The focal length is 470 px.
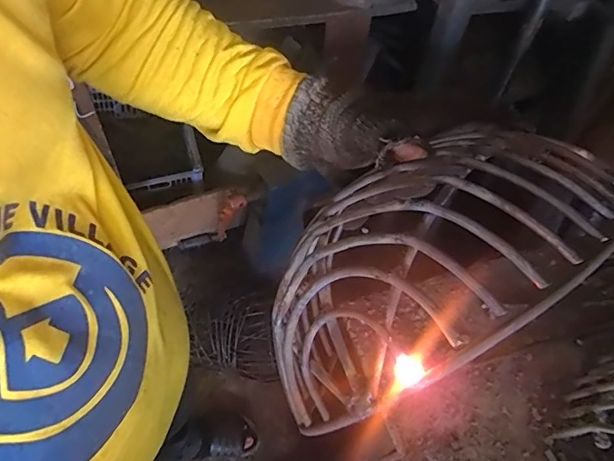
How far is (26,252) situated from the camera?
0.239 meters

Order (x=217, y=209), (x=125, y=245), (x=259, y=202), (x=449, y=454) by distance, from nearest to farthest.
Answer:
(x=125, y=245) < (x=449, y=454) < (x=259, y=202) < (x=217, y=209)

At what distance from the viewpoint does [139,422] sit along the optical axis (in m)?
0.295

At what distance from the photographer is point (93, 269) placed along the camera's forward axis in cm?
26.8

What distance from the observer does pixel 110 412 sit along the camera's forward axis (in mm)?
270

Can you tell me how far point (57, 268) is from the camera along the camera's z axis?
0.824 ft

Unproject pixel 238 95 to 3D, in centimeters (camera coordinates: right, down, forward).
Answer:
(-5.2, -10.2, 35.2)

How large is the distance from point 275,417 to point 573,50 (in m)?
1.108

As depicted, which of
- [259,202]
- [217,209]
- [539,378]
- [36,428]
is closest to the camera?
[36,428]

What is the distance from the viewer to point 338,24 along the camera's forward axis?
102.2 cm

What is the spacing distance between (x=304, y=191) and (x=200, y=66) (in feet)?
2.870

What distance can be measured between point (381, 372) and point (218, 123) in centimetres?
25.1

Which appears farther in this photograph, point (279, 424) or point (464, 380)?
point (279, 424)

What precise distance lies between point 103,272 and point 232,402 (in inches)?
40.41

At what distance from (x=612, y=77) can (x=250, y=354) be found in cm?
103.0

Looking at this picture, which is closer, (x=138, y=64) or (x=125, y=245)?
(x=125, y=245)

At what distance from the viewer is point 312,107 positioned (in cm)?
34.7

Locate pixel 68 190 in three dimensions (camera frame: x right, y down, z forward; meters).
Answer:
(-0.138, -0.023, 0.267)

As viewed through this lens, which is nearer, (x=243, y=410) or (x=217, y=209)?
(x=243, y=410)

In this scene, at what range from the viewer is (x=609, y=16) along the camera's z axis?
3.115ft

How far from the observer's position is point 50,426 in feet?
0.805

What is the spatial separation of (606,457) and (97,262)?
39.1 cm

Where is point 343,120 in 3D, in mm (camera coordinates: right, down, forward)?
(25, -75, 320)
